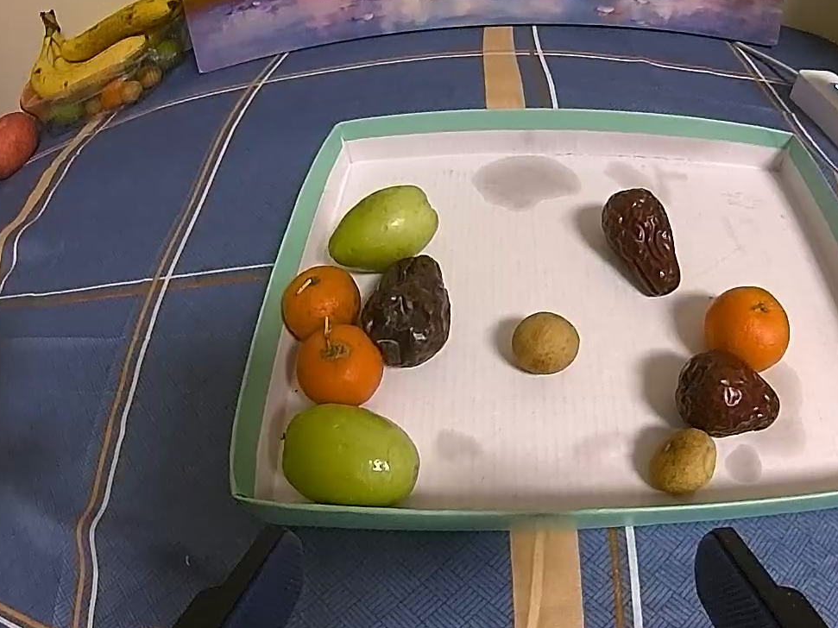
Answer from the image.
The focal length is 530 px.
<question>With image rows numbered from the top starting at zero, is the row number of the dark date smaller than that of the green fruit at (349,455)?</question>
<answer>yes</answer>
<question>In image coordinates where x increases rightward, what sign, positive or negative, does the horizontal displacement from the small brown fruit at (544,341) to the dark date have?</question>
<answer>negative</answer>
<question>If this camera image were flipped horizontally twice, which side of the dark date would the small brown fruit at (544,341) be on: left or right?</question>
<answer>right</answer>
